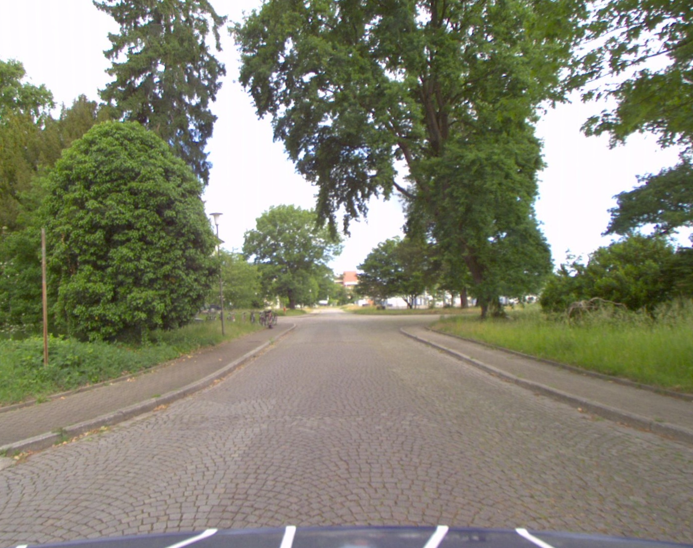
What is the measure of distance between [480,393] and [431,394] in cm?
102

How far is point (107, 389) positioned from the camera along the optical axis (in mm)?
8186

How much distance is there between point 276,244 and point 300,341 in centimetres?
5083

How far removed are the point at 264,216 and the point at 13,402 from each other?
6739 cm

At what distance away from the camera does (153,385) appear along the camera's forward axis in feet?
29.5

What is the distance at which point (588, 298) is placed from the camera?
1816 centimetres

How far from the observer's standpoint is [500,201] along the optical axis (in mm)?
23171

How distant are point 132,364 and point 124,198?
469 cm

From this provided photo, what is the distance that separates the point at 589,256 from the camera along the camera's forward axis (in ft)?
65.1

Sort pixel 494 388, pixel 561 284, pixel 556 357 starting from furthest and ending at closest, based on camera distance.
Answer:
pixel 561 284, pixel 556 357, pixel 494 388

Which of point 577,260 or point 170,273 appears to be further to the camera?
point 577,260

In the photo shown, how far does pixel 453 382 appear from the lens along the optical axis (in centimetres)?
981

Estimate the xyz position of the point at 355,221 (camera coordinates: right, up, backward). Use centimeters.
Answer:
(36, 384, -3411)

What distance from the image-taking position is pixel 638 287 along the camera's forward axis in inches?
691

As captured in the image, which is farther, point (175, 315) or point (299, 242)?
point (299, 242)

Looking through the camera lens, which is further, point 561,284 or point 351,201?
point 351,201

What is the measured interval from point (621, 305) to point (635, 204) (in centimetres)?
870

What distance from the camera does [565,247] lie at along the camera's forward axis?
19.2 metres

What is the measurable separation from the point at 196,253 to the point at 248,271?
4359cm

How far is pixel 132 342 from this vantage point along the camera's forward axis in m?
12.4

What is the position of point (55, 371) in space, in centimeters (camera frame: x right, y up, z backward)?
(-538, -178, -756)

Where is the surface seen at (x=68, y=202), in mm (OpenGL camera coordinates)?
(-7420, 1888, -11183)

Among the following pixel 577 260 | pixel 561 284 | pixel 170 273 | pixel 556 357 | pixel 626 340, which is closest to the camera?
pixel 626 340
